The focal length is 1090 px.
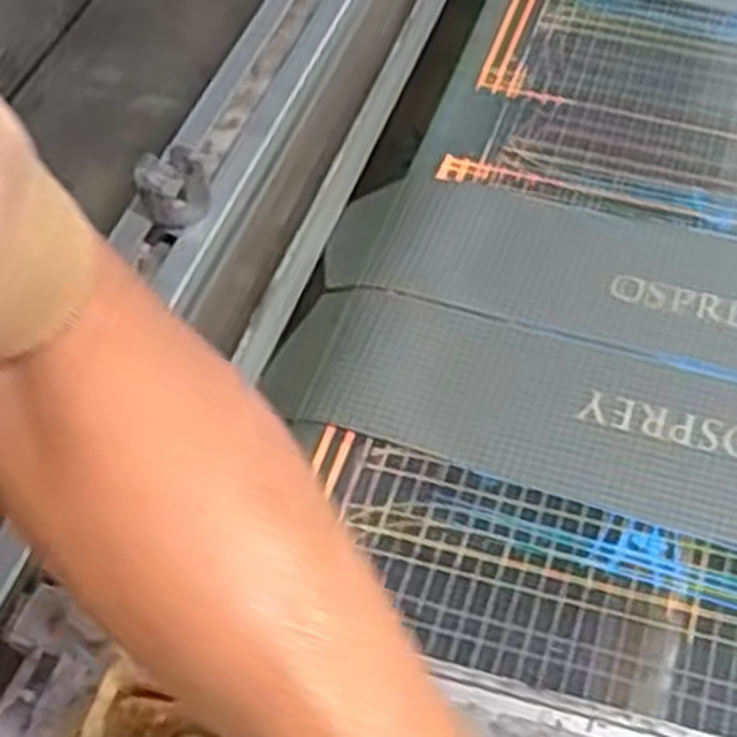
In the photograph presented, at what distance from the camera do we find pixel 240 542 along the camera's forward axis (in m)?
0.299

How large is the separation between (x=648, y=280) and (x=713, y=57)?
0.204 m

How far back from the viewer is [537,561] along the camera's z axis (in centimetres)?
49.7

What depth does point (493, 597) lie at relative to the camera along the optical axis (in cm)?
49.0

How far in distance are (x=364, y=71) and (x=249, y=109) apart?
7.5cm

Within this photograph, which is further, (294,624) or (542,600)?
(542,600)

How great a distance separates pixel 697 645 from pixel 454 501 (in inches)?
5.08

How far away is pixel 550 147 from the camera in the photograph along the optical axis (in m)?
0.651

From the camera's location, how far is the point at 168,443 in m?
0.301

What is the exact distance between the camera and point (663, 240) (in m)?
0.603

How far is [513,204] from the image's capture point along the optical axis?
62.1 cm

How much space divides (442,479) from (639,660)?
0.411ft

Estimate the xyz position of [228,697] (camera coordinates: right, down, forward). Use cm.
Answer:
(-3.6, 8.7, 29.9)

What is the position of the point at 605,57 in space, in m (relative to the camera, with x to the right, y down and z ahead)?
(0.155, -0.203, 0.694)

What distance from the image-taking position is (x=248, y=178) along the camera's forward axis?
0.631 metres

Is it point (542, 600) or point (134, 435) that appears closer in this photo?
point (134, 435)

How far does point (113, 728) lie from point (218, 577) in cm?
20.0

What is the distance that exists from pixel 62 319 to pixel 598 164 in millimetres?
420

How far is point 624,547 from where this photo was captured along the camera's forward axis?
495 mm

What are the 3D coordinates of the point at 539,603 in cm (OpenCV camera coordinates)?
(7.8, 10.6, 48.6)
